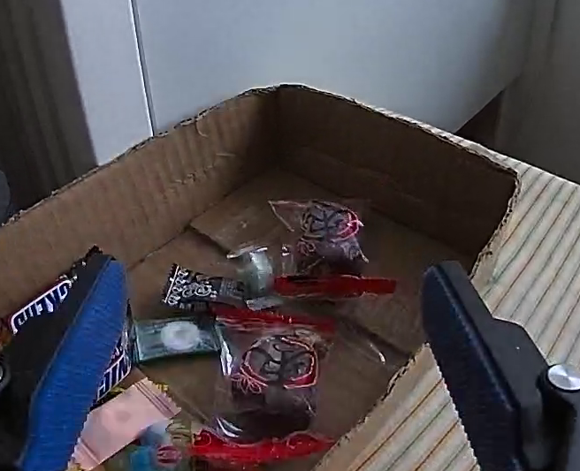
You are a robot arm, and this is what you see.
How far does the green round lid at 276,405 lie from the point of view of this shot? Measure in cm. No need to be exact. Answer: I can't answer that: there isn't a green round lid in the photo.
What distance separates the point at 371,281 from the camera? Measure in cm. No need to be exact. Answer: 25 cm.
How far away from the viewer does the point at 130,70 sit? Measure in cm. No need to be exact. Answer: 25 cm.
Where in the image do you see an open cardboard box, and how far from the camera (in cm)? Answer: 177,151, 29 cm
